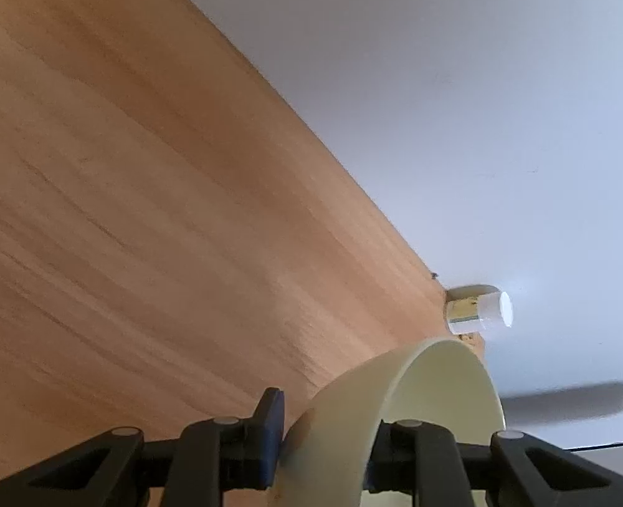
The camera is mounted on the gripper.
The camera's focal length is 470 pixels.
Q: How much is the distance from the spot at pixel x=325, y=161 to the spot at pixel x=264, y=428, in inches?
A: 12.1 inches
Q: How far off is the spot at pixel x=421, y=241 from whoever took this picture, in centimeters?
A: 45.7 centimeters
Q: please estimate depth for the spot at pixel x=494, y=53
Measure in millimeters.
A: 282 millimeters
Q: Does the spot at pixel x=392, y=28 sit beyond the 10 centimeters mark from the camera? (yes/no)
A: yes
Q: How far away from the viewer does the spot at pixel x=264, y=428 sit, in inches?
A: 4.1 inches
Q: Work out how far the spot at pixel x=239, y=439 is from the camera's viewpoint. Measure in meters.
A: 0.100 meters
